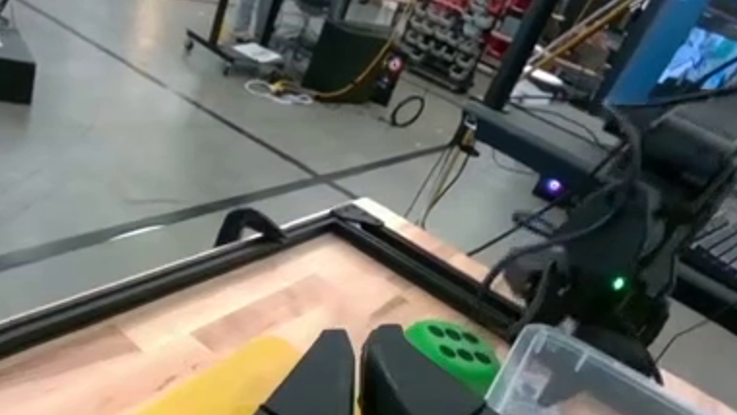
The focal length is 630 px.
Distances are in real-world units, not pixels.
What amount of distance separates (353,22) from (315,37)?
41.1 centimetres

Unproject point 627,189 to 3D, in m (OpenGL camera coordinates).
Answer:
(0.208, 0.014, -0.538)

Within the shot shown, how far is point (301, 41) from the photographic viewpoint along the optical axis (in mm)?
5443

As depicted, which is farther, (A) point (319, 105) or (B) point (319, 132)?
(A) point (319, 105)

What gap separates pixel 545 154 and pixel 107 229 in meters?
1.74

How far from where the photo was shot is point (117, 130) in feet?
10.42

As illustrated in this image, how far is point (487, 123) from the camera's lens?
1337mm

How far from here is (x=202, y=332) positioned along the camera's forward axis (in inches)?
22.98

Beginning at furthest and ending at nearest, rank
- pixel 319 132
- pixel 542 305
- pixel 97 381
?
1. pixel 319 132
2. pixel 542 305
3. pixel 97 381

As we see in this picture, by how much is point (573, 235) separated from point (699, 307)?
0.69m

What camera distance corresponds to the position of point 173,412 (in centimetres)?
46.8

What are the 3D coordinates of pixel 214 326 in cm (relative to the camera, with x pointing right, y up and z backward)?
(-15.2, -11.7, -60.0)

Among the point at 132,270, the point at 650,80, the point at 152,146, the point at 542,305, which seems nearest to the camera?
the point at 542,305

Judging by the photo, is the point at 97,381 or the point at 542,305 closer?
the point at 97,381

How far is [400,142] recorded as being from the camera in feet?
16.06

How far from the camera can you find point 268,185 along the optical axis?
3.28 meters

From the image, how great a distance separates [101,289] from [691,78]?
1.10 m

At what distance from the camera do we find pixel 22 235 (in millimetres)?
2096

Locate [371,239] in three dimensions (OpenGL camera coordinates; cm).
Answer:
(0.1, -4.5, -88.8)

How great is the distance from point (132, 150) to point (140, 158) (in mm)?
78

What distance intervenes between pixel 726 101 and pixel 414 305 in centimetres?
38.8

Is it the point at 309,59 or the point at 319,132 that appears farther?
the point at 309,59

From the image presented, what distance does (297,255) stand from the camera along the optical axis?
2.622 feet
